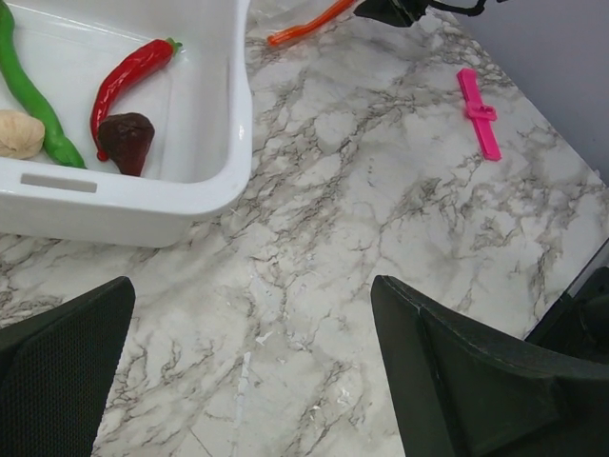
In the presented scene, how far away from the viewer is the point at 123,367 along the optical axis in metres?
0.316

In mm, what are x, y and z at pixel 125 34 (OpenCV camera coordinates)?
(-201, -217, 446)

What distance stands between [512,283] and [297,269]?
0.281 metres

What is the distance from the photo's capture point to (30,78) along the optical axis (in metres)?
0.383

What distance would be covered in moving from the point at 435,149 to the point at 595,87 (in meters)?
0.321

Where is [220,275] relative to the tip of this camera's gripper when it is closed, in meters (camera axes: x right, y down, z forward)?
(-0.060, 0.023, 0.231)

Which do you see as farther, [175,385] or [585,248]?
[585,248]

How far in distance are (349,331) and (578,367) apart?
343 mm

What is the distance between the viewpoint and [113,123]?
348 millimetres

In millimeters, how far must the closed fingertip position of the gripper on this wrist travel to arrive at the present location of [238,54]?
217

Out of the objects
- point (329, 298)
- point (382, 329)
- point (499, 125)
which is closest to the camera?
point (382, 329)

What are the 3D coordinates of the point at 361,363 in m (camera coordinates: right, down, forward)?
(0.053, 0.129, 0.397)

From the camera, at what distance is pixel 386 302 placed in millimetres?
135

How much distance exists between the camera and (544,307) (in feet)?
1.714

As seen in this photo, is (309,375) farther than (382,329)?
Yes

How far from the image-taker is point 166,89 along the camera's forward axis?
44.0cm

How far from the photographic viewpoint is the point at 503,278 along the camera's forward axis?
1.695ft

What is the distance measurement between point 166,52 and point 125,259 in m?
0.232

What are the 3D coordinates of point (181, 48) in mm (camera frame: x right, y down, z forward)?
(-141, -206, 462)

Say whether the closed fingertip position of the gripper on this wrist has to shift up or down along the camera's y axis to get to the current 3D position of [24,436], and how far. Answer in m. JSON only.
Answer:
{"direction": "down", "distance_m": 0.022}

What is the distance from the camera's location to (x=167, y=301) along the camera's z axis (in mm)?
351

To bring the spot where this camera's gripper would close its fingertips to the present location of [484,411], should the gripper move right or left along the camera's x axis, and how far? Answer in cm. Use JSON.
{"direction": "right", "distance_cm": 5.2}

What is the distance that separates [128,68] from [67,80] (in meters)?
0.065

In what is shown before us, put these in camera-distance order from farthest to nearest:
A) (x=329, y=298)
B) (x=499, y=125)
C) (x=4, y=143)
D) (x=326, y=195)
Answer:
(x=499, y=125) → (x=326, y=195) → (x=329, y=298) → (x=4, y=143)

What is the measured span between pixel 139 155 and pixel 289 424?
0.271 metres

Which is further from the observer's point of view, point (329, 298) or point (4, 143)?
point (329, 298)

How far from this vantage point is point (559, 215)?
0.610m
